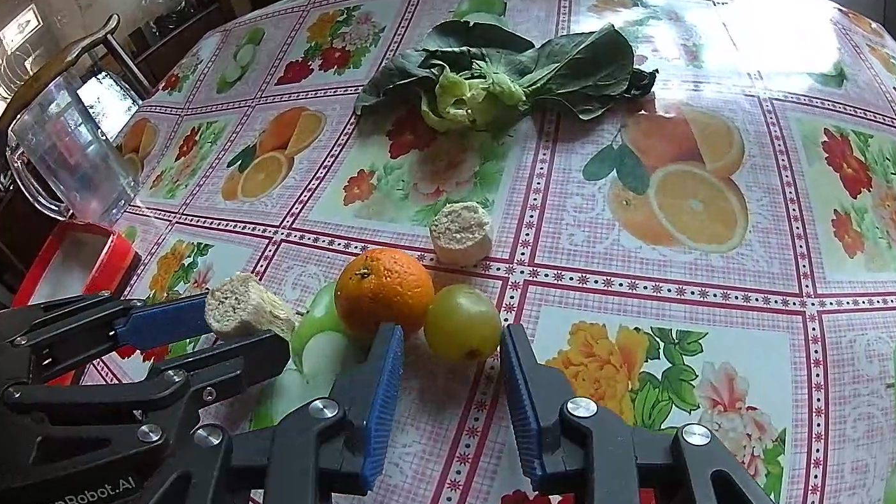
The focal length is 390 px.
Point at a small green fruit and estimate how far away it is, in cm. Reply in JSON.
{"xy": [461, 321], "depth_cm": 12.0}
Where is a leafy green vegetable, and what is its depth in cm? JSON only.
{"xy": [501, 76], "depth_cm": 18.6}
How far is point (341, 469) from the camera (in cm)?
6.5
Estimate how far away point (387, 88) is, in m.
0.221
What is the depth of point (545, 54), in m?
0.212
